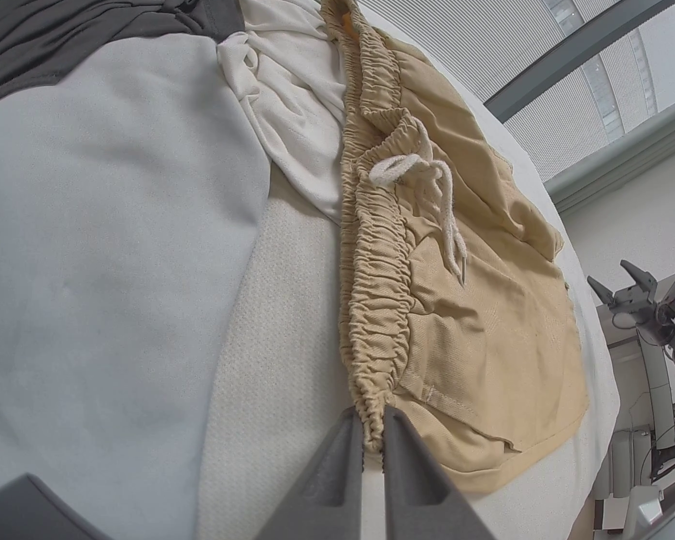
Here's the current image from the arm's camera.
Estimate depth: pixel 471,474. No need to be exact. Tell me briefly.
Estimated at 10 cm.

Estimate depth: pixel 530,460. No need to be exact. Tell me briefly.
Estimated at 13 cm.

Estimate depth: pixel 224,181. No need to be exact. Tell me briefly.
Estimated at 10 cm.

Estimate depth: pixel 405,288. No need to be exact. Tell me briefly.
Estimated at 11 cm.

